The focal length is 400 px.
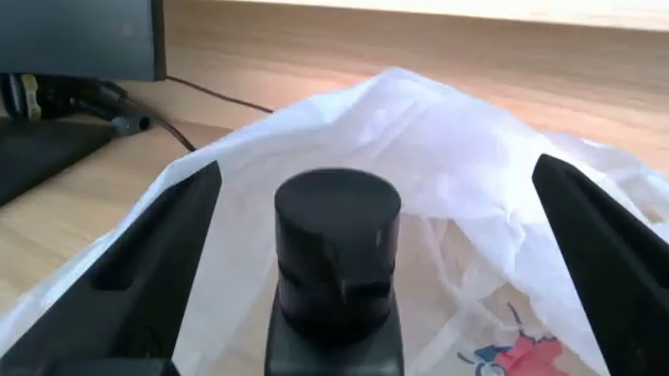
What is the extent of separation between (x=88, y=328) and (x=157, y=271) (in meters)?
0.017

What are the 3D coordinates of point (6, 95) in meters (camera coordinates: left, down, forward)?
(0.374, -0.106, 0.482)

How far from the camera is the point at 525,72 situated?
34.4cm

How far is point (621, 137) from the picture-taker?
344 millimetres

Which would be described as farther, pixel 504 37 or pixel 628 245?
pixel 504 37

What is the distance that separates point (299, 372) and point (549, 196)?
0.081 m

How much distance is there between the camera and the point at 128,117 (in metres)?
0.471

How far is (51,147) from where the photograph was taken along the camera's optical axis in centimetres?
42.2

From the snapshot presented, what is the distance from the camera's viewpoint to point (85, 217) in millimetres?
334

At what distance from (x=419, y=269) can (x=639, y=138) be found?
0.245m

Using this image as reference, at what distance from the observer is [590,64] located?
325 mm

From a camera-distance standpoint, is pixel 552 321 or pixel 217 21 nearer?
pixel 552 321

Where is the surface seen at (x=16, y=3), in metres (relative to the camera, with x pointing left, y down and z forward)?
(0.239, -0.140, 0.318)

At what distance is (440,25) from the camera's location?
346mm

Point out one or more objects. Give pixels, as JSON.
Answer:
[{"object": "round black cap", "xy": [336, 242]}]

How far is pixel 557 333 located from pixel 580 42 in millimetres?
233

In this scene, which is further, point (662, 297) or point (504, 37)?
point (504, 37)

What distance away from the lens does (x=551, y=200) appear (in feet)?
0.364
